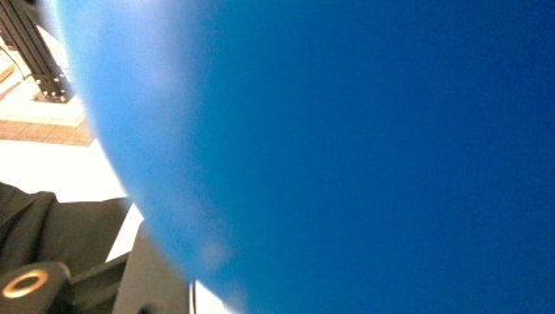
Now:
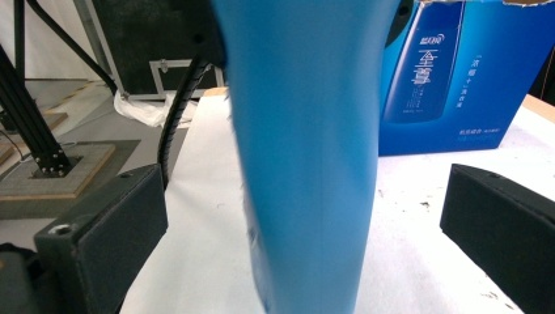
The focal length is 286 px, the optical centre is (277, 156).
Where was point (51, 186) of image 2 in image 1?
[53, 111]
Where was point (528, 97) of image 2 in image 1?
out of view
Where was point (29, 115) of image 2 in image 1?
[27, 32]
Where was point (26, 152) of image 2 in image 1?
[27, 72]
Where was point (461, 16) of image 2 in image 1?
out of view
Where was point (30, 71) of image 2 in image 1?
out of view
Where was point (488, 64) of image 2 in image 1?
out of view
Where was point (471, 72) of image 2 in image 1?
out of view
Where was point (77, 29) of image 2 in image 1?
out of view
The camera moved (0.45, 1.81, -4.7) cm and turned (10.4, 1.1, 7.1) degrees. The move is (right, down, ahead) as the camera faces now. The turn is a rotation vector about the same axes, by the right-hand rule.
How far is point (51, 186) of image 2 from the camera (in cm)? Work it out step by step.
Match in image 1: (53, 111)
Lens distortion: small
Without the rotation = (53, 111) rotated by (-10.4, -1.1, -7.1) degrees = (44, 191)
Disparity in x = 44 - 51 = -7 px, too small to triangulate
Depth: about 130.5 cm
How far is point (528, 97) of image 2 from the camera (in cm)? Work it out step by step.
Match in image 1: out of view, so can't triangulate
Depth: about 45.8 cm
